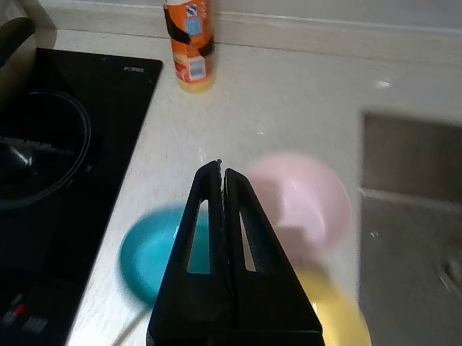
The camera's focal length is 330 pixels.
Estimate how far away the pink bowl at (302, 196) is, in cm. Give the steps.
Physical span ≈ 12.1 cm
Endpoints: (281, 154), (329, 248)
Span in the image = √((329 − 281)² + (248 − 154)²) = 106 px
Depth = focal length × physical span ÷ span in the image = 330 × 12.1 ÷ 106 = 37.7 cm
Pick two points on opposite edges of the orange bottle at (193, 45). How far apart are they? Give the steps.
Physical span ≈ 5.2 cm
Endpoints: (172, 47), (213, 44)
Span in the image = √((213 − 172)² + (47 − 44)²) = 41 px
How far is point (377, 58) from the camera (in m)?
0.481
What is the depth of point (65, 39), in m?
0.535
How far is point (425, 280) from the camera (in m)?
0.341
